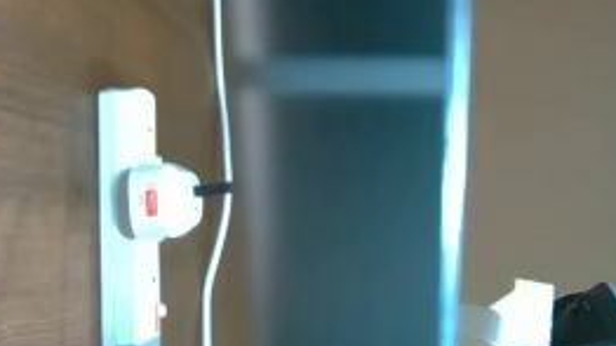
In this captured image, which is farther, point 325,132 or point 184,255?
point 184,255

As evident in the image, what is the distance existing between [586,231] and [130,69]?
1.905 feet

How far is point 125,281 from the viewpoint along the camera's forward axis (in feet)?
1.736

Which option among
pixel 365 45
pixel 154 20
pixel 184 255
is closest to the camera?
pixel 365 45

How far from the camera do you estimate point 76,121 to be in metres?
0.506

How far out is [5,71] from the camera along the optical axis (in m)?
0.423

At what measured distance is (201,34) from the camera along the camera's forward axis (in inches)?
31.05

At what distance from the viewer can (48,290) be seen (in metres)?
0.461

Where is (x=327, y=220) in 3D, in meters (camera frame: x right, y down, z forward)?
(0.001, 0.003, 0.051)

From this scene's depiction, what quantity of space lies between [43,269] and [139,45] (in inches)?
8.84

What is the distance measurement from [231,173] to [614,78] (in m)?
0.473

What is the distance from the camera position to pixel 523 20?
2.961 ft

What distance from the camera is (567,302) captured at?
0.269m

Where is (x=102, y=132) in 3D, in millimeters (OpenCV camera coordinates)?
(-138, -28, 532)

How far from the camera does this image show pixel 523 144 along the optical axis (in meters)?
0.905

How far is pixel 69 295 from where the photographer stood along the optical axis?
19.18 inches

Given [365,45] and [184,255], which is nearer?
[365,45]

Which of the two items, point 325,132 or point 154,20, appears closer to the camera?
point 325,132

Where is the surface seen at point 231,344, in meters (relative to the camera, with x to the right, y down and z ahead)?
(-0.079, 0.181, 0.842)

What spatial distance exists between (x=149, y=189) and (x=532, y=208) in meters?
0.543

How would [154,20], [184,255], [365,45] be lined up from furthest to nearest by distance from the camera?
[184,255] → [154,20] → [365,45]
